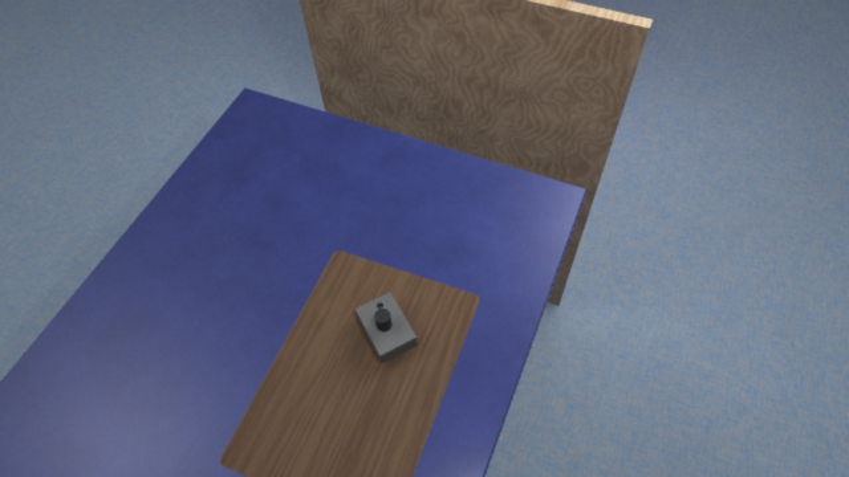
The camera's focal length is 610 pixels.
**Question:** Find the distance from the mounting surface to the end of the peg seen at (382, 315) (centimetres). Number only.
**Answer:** 2.4

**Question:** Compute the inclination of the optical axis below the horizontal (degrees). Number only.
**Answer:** 56

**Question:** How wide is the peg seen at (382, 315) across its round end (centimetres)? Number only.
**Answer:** 1.8

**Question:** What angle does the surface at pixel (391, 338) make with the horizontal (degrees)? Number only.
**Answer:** 1

